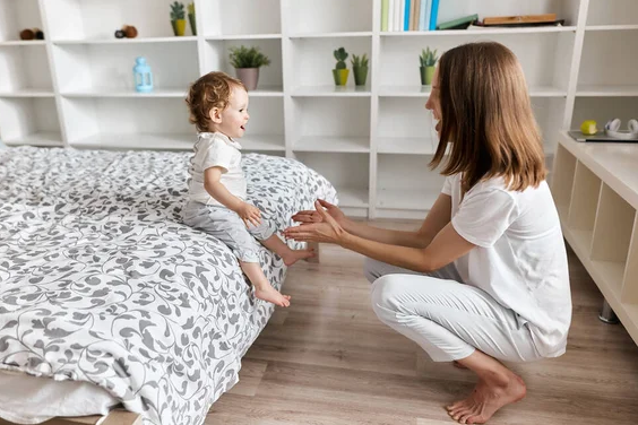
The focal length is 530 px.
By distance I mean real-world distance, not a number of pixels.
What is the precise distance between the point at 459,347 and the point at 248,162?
1.25m

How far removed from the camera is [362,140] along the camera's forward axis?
10.7ft

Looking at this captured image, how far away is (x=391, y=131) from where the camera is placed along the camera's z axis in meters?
3.31

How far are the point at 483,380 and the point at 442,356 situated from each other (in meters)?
0.15

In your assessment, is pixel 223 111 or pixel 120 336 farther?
pixel 223 111

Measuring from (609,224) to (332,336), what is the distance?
1.17 m

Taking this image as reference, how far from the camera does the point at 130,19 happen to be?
3.36 m

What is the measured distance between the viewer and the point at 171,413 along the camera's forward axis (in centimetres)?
107

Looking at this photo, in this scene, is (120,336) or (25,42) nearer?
(120,336)

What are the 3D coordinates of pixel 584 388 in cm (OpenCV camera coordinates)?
(83, 55, 166)

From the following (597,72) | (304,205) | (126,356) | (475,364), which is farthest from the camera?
(597,72)

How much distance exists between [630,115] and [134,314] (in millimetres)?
2957

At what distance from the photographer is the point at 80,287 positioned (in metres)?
1.20

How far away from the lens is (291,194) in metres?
2.04

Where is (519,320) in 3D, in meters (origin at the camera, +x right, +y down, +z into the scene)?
(0.55, 0.29, 1.45)

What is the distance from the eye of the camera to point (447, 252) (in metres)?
1.45

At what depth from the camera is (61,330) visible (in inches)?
40.4

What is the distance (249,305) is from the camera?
5.15ft

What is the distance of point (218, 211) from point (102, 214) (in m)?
0.46

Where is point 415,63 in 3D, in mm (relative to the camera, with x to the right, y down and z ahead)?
(571, -877, 3151)

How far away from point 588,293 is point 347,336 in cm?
108

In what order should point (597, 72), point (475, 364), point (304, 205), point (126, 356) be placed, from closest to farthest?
1. point (126, 356)
2. point (475, 364)
3. point (304, 205)
4. point (597, 72)

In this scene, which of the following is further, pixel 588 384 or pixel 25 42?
pixel 25 42
